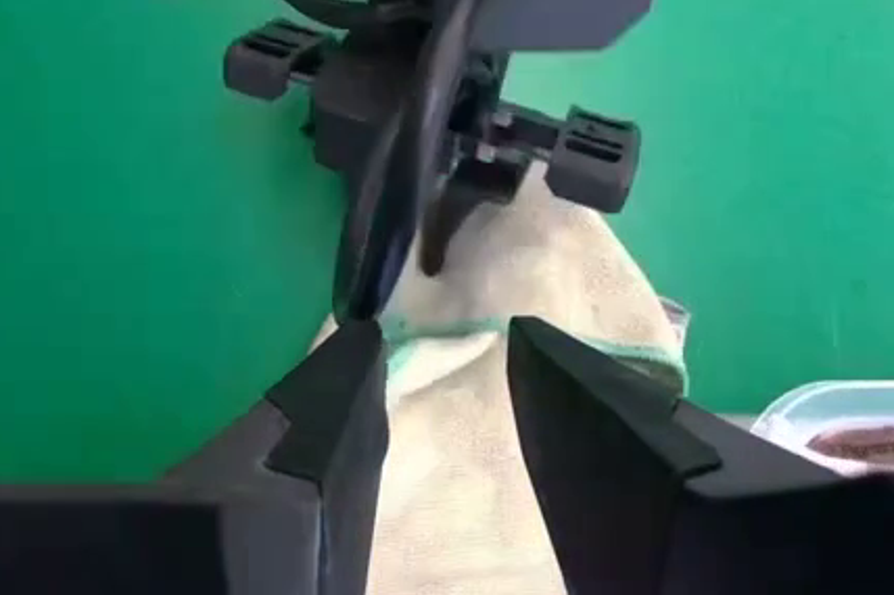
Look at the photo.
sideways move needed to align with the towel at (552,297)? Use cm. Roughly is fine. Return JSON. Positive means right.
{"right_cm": 6}
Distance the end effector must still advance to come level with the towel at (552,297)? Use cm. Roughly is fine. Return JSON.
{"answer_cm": 18}
